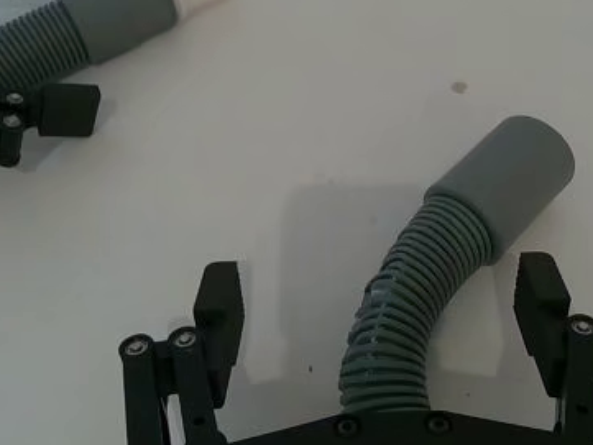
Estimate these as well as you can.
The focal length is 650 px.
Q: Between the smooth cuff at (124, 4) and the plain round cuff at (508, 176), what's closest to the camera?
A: The plain round cuff
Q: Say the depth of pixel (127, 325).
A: 18.7 centimeters
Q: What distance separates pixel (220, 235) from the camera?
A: 20.2 centimeters
